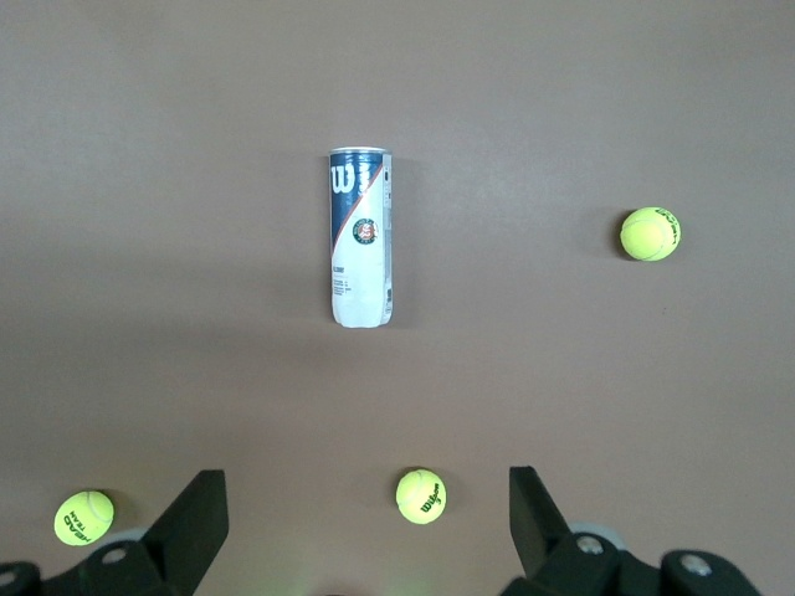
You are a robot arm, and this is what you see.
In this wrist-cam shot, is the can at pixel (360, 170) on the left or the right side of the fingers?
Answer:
Left.
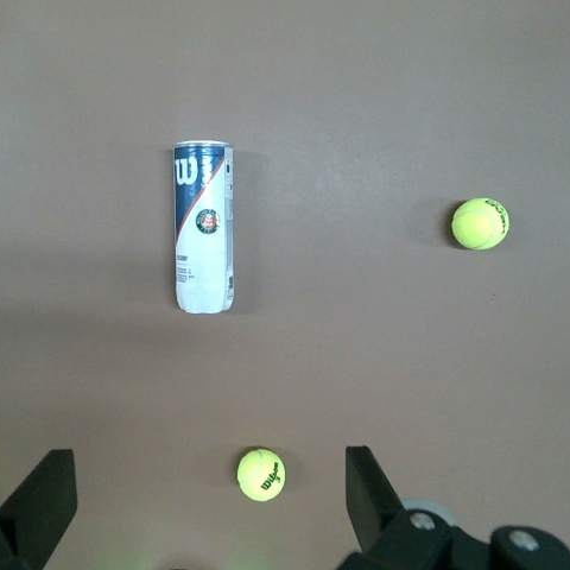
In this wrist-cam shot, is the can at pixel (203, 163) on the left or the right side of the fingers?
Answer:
Left.
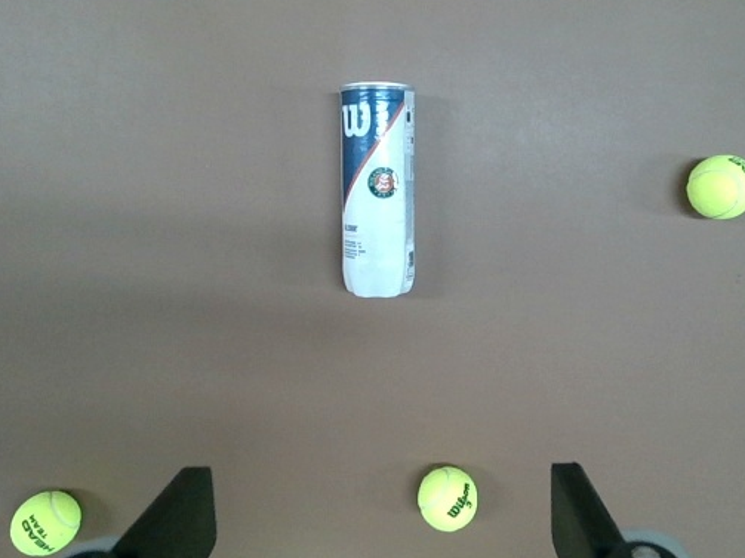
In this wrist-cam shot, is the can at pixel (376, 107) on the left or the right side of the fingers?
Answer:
Left.
